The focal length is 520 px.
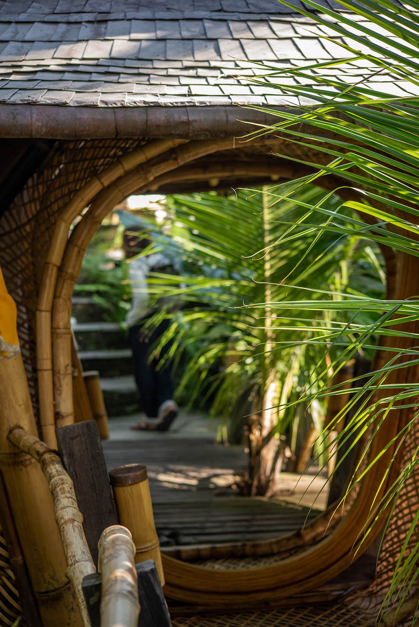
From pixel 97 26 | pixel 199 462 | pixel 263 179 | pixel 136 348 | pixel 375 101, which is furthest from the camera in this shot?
pixel 136 348

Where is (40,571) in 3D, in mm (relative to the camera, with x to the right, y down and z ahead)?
(-411, 630, 1271)

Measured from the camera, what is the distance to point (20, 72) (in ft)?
4.72

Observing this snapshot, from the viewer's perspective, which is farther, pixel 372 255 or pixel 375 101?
pixel 372 255

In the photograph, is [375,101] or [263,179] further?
[263,179]

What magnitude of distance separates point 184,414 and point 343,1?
564 cm

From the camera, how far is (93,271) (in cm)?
782

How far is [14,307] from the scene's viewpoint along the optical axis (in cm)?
136

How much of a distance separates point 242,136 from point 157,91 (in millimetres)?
411

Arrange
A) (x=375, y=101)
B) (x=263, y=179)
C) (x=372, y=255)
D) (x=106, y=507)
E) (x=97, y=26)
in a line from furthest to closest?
1. (x=372, y=255)
2. (x=263, y=179)
3. (x=97, y=26)
4. (x=106, y=507)
5. (x=375, y=101)

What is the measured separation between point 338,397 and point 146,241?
2.89 m

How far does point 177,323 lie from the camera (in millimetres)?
3361

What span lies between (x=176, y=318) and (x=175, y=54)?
2.07 metres

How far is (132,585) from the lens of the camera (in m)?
0.60

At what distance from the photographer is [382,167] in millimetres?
822

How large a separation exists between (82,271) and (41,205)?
6.45 meters

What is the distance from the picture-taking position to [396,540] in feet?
4.94

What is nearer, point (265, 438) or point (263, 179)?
point (263, 179)

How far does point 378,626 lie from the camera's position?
1.19 meters

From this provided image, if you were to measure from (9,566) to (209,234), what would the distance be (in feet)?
6.49

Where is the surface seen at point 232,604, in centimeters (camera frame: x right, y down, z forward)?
(8, 104, 187)

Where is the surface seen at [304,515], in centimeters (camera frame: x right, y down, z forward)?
(48, 102, 262)

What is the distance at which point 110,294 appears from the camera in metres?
7.58
